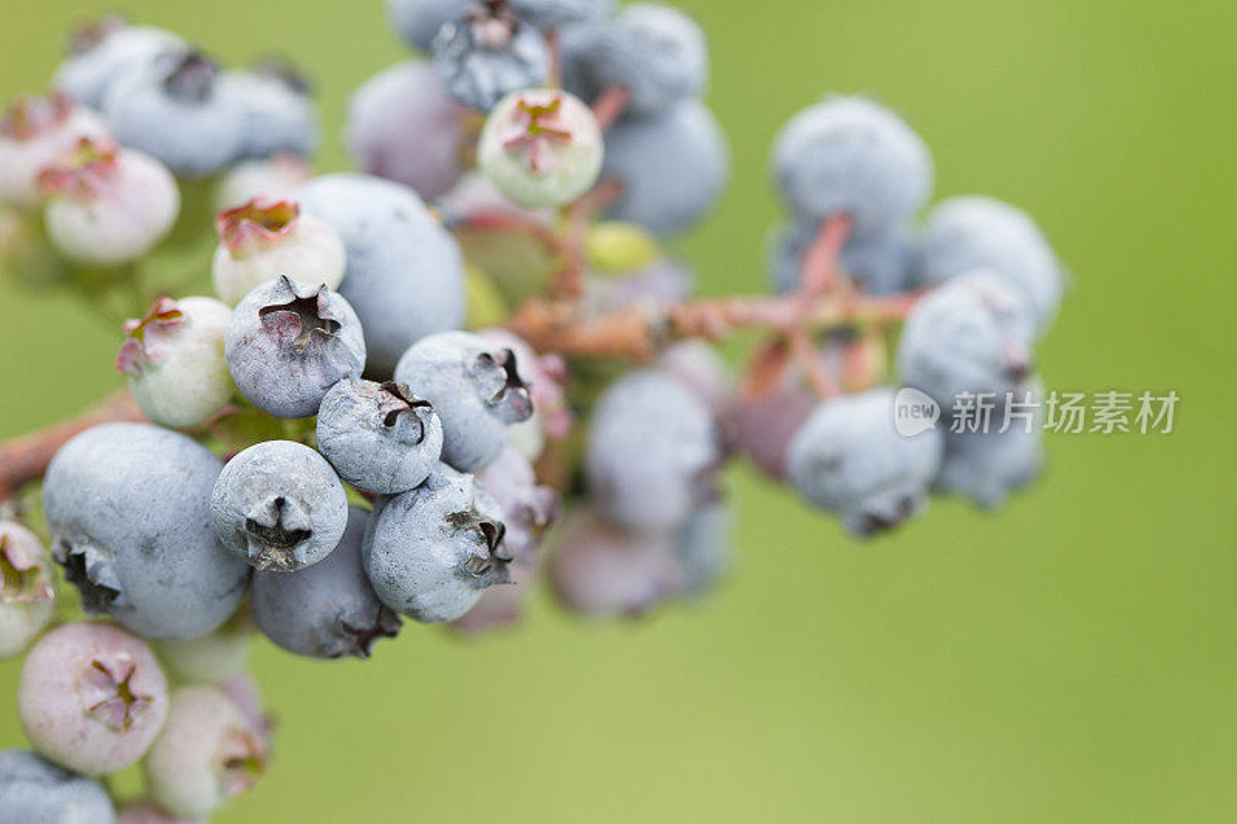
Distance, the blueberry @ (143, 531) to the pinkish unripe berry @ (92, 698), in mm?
About 14 millimetres, straight-line.
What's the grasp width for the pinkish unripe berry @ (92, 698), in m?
Close to 0.01 metres.
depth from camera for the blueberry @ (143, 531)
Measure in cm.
Somewhere near 13 centimetres.
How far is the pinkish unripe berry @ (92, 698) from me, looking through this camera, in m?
Depth: 0.14 metres.
